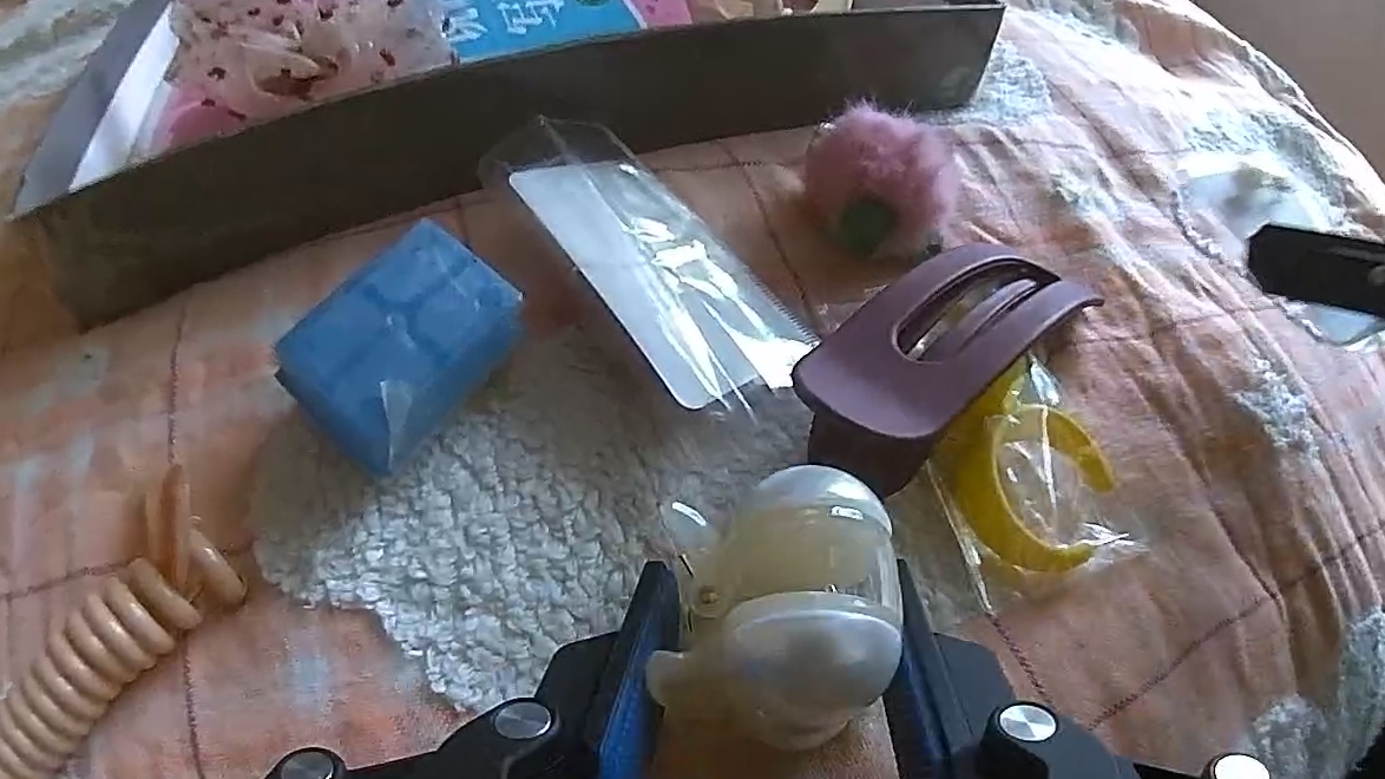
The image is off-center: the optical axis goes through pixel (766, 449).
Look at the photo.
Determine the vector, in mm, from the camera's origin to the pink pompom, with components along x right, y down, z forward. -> (25, -54, 163)
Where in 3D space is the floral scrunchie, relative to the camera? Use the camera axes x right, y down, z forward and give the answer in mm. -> (-144, -114, 166)
